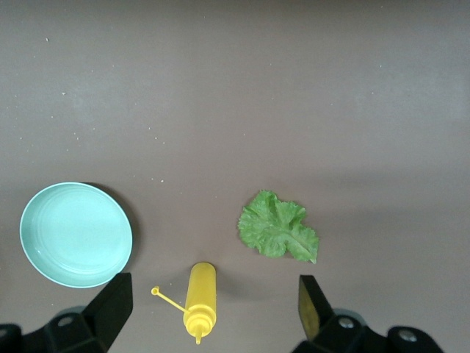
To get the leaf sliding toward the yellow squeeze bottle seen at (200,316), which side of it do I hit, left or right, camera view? right
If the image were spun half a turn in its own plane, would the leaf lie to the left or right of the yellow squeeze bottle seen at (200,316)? left
